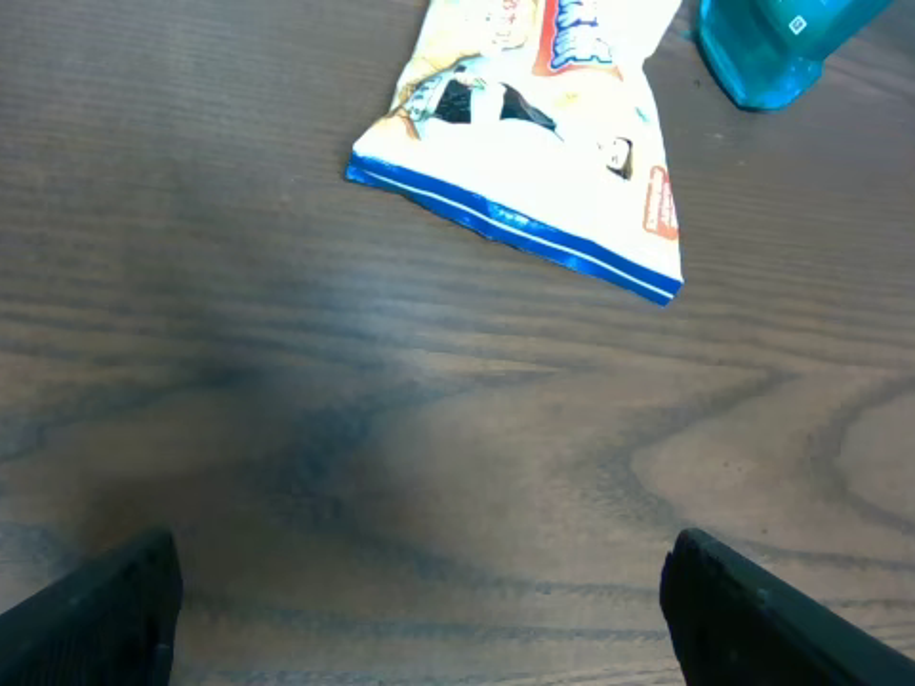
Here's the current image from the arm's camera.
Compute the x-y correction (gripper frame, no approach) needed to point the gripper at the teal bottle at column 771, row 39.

Right 6.9in, up 2.9in

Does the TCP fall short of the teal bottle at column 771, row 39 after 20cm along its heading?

Yes

